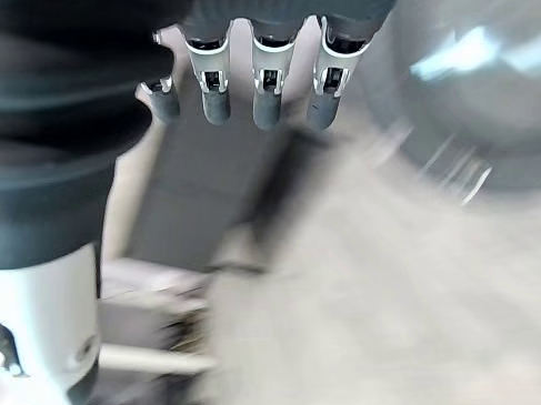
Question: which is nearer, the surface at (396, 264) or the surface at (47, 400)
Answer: The surface at (47, 400).

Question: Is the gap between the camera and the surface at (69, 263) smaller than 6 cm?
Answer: No.

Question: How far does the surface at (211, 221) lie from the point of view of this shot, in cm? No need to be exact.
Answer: 116 cm.

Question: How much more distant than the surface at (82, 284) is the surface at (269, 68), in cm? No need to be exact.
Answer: 6 cm.

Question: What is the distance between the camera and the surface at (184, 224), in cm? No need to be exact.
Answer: 116 cm.

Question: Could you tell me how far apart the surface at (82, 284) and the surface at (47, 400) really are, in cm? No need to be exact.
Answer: 6 cm.

